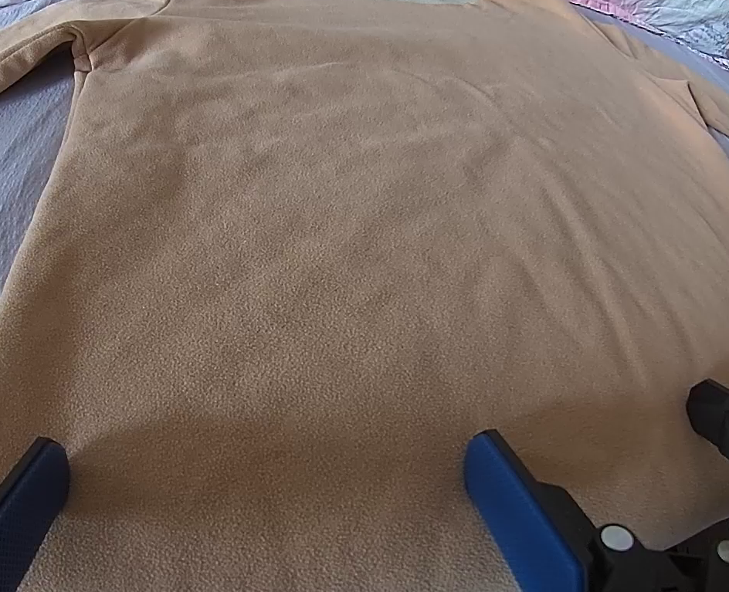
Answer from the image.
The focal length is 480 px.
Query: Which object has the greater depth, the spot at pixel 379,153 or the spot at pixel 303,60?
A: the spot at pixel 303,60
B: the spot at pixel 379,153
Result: A
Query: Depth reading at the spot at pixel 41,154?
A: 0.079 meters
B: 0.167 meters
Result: B
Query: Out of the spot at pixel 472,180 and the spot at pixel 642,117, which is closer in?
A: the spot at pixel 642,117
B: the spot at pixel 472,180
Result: B
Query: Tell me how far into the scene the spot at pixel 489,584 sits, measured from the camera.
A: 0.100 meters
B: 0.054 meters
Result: A
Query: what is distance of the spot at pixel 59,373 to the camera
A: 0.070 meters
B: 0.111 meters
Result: B
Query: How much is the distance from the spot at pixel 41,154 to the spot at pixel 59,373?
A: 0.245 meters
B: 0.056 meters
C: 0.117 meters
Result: C
